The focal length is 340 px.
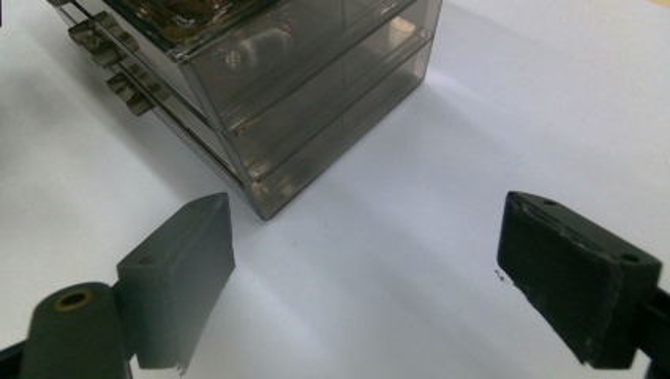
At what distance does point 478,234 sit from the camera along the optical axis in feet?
0.55

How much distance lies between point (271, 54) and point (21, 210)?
7.24 inches

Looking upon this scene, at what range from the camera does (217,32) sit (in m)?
0.09

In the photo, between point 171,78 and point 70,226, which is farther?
point 70,226

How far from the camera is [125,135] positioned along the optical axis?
0.21 meters

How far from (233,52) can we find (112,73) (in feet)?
0.64

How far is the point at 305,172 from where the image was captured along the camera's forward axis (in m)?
0.17

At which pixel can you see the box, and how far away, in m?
(263, 199), 0.159 m

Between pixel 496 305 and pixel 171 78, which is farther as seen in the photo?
pixel 496 305

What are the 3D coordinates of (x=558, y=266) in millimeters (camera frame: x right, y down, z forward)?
(51, 17, 77)

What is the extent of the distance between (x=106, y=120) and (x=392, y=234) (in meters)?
0.19

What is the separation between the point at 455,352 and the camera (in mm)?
143

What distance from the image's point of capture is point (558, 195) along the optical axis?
0.17 m

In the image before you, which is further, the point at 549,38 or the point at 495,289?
the point at 549,38

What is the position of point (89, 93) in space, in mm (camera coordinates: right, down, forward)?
(-167, -65, 233)

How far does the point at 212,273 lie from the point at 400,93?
0.513 ft

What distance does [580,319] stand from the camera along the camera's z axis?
72 mm

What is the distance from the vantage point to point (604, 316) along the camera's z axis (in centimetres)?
6.7
